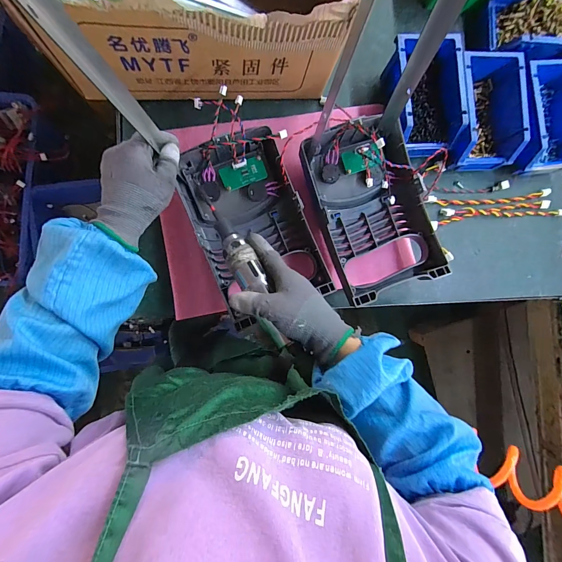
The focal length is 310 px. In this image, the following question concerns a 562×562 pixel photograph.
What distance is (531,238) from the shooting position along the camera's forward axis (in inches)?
21.67

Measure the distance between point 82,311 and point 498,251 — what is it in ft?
2.060

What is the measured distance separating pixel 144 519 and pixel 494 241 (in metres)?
0.617

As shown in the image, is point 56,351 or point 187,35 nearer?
point 56,351

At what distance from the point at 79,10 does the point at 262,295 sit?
0.344 m

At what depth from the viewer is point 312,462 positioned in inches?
8.85

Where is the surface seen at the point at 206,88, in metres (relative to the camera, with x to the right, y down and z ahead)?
(-0.110, -0.283, 0.461)

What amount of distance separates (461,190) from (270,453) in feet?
1.722

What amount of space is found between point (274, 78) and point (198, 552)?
52.0 cm

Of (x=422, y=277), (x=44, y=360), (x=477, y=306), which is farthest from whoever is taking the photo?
(x=477, y=306)

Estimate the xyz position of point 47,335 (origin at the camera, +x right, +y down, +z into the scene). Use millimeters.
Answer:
(-215, 50, 288)

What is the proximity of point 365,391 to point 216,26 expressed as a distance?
0.424 metres

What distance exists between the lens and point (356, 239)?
502 mm

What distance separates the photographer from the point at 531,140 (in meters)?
0.487

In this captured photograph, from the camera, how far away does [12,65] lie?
3.235 feet

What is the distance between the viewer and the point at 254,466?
206 mm

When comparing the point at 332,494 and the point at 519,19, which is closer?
the point at 332,494

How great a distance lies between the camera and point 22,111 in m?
1.002

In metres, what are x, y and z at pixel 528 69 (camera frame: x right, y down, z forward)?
(0.373, -0.319, 0.471)

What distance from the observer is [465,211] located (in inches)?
21.05

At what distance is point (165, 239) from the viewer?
48.2 cm

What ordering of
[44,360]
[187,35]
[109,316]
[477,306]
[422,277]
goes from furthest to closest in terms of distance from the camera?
[477,306]
[422,277]
[187,35]
[109,316]
[44,360]

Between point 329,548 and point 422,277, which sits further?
point 422,277
